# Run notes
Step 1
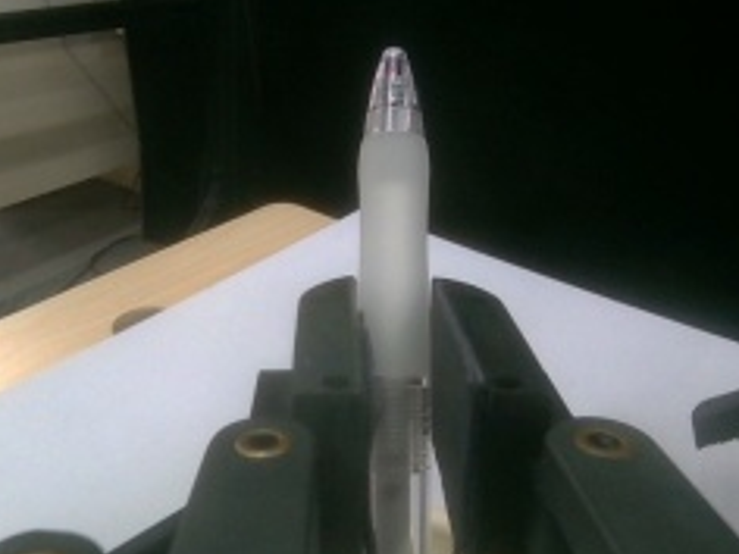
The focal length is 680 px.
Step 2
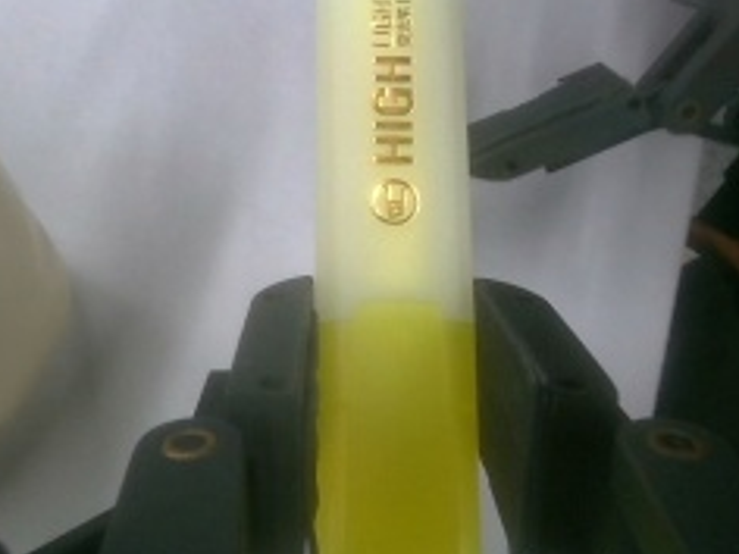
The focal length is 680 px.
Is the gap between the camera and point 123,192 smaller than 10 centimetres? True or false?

False

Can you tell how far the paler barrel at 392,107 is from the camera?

Roughly 9.2 centimetres

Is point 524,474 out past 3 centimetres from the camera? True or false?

True

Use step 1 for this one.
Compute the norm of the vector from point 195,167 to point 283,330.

Roughly 117.1 centimetres

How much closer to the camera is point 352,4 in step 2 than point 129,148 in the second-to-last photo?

167.4 centimetres

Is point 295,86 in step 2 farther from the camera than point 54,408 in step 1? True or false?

False

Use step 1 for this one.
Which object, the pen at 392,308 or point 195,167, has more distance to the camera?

Point 195,167

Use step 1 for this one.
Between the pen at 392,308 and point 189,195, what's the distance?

Roughly 157.4 centimetres

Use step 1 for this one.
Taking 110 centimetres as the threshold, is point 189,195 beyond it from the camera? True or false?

True

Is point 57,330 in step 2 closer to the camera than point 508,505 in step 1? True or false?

False

